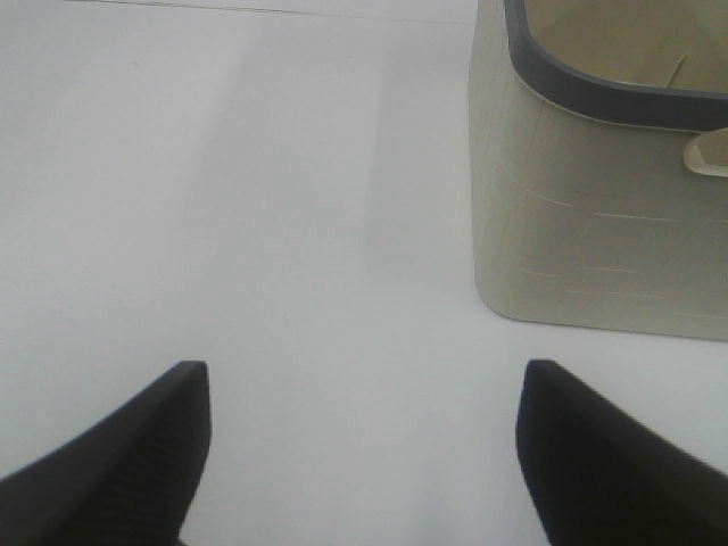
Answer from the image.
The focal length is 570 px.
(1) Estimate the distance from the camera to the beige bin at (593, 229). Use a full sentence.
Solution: From the look of it, the beige bin at (593, 229) is 31.6 centimetres from the camera.
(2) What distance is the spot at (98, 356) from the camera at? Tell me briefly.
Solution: The spot at (98, 356) is at a depth of 38.8 centimetres.
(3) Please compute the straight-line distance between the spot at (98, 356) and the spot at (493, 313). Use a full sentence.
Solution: The real-world distance between the spot at (98, 356) and the spot at (493, 313) is approximately 27.6 centimetres.
